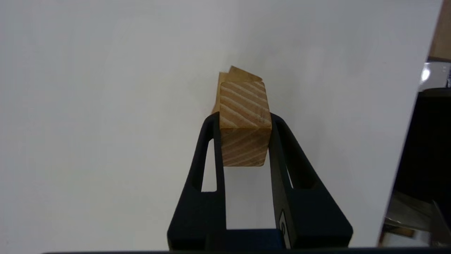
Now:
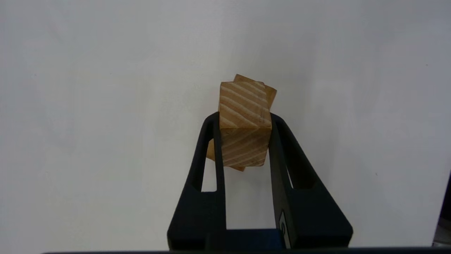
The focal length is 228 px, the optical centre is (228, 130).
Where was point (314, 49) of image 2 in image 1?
[294, 48]
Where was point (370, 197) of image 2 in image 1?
[338, 168]
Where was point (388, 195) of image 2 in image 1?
[353, 167]
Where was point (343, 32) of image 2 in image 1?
[318, 35]
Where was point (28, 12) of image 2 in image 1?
[64, 13]
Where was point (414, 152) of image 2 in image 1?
[374, 132]
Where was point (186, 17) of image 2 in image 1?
[191, 20]
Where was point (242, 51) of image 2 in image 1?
[237, 48]
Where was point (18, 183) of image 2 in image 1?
[52, 153]
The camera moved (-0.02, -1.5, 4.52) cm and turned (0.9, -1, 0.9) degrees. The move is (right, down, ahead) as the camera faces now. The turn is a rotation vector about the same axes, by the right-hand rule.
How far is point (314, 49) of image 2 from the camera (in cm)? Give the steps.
Same point in image 1: (294, 48)
Lens distortion: small
Corrected for the turn = (294, 48) rotated by (-0.9, 1, -0.9) degrees = (297, 51)
Parallax in x = 297 - 314 = -17 px
Pixels from centre = 297 - 228 = 69 px
Depth = (focal length * move right - pixels from centre * move ahead) / parallax = (228 * (-0.02) - 69 * 4.52) / (-17) = (-4.56 - 311.88) / (-17) = -316.44 / (-17) = 18.6 cm
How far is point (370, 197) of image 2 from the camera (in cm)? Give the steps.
Same point in image 1: (338, 168)
Lens distortion: small
Corrected for the turn = (338, 168) rotated by (-0.9, 1, -0.9) degrees = (344, 170)
Parallax in y = 170 - 197 = -27 px
Pixels from centre = 170 - 130 = 40 px
Depth = (focal length * move down - pixels from centre * move ahead) / parallax = (228 * (-1.5) - 40 * 4.52) / (-27) = (-342 - 180.8) / (-27) = -522.8 / (-27) = 19.4 cm
